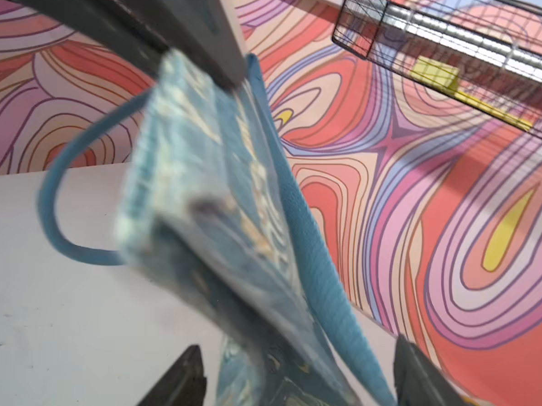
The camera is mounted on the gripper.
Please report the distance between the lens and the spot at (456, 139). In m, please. roughly 0.467 metres
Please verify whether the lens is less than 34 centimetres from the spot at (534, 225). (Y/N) N
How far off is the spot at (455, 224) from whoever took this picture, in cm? roughly 49.1 centimetres
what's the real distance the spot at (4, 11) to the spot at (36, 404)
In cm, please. roughly 50.9 centimetres
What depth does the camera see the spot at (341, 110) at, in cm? roughly 56.8 centimetres
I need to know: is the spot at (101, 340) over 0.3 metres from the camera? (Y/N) Y
